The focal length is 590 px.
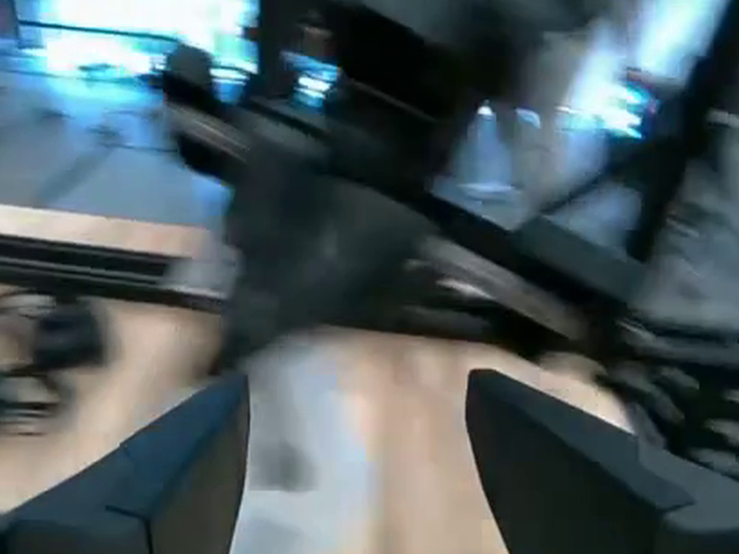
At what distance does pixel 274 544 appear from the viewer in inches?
15.23

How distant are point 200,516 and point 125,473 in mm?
12

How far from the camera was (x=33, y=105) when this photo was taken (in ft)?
13.113

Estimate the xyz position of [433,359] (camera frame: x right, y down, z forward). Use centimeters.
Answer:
(6.3, 8.3, 59.7)

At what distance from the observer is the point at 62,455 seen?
42.2 cm

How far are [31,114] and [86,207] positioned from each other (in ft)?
5.370

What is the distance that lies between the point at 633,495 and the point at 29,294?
64.4cm

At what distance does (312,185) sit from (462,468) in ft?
1.149

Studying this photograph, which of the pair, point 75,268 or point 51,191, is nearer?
point 75,268

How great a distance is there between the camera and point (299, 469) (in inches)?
17.60

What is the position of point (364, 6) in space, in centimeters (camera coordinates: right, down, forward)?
(-0.2, -7.7, 17.0)

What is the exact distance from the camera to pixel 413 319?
621 mm

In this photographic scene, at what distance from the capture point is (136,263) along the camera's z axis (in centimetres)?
64.9

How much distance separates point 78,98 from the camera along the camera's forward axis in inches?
166.34

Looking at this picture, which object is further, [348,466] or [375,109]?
[348,466]

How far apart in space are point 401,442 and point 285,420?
0.325ft

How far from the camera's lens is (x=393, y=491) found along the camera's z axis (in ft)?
1.455

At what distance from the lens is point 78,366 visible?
0.504m

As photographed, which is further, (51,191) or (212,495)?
(51,191)

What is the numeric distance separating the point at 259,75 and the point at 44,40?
4878mm

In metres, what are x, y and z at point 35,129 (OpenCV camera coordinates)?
(-2.236, -0.991, 3.746)

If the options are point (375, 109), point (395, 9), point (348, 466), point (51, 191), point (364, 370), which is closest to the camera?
point (395, 9)

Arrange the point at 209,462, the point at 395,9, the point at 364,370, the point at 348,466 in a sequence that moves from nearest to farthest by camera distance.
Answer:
the point at 209,462 < the point at 395,9 < the point at 348,466 < the point at 364,370
